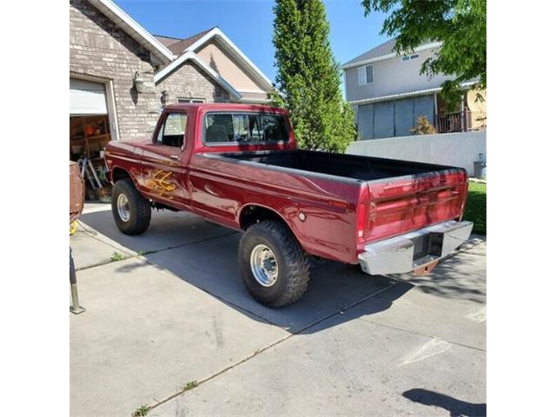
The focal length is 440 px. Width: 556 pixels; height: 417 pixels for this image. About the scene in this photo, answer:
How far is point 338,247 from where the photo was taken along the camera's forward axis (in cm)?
365

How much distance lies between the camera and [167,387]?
3115 mm

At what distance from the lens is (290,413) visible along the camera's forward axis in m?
2.81

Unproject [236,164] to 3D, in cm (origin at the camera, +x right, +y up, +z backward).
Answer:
(-44, 46, -465)

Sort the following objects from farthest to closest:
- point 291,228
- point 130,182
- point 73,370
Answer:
point 130,182, point 291,228, point 73,370

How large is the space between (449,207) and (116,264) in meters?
4.12

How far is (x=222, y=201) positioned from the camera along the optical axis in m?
4.93

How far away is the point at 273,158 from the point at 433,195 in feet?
7.94

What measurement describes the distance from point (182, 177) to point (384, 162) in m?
2.49

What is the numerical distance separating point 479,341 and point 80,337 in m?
3.42

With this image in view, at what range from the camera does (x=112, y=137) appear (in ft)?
34.1

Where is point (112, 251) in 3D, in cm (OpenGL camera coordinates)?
(-236, -61, -627)

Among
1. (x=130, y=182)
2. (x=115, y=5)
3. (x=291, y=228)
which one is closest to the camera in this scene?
(x=291, y=228)

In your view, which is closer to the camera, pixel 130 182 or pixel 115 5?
pixel 130 182

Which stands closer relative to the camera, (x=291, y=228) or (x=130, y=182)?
(x=291, y=228)

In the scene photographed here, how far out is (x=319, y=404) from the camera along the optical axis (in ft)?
9.52

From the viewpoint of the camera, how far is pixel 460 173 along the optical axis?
4.59 metres

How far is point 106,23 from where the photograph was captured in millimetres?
9734

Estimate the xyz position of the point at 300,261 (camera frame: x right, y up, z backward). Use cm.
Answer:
(21, -50, -415)

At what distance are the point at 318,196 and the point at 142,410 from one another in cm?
206

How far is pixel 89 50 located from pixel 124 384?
330 inches

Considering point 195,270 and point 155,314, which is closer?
point 155,314

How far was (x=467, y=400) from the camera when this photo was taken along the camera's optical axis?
9.54 feet
